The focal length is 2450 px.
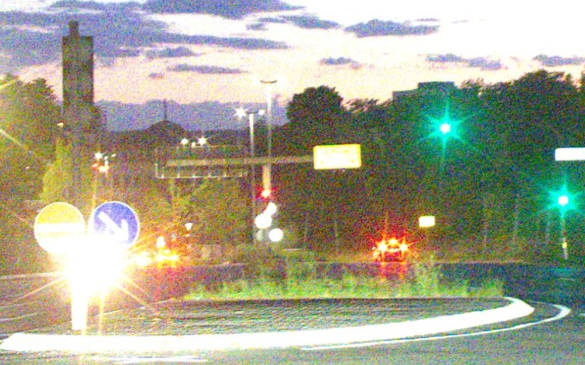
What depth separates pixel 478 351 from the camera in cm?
2586

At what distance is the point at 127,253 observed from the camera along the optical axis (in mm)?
30464

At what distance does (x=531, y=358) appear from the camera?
2498 cm

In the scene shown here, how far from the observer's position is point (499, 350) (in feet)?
86.1

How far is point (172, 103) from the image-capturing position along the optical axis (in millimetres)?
28339

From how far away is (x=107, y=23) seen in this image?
2832cm

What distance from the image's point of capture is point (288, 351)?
85.5 ft

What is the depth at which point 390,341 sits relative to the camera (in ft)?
91.7

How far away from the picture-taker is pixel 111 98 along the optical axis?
28955 millimetres
